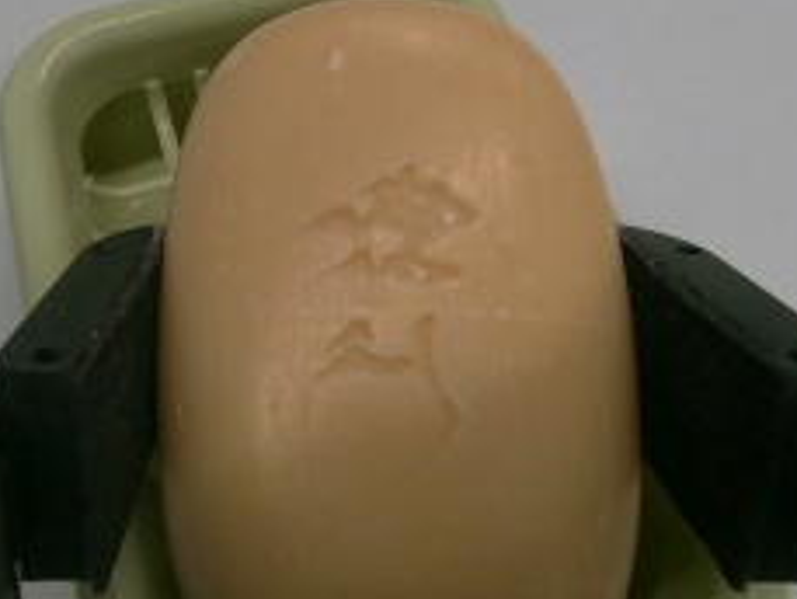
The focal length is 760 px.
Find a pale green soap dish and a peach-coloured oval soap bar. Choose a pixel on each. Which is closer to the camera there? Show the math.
Pale green soap dish: pixel (109, 74), depth ≈ 12.9 cm
Peach-coloured oval soap bar: pixel (401, 433), depth ≈ 7.0 cm
Compare the depths: 7.0 < 12.9
Answer: peach-coloured oval soap bar
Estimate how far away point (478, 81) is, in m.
0.084
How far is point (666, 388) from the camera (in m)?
0.082
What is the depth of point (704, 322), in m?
0.075
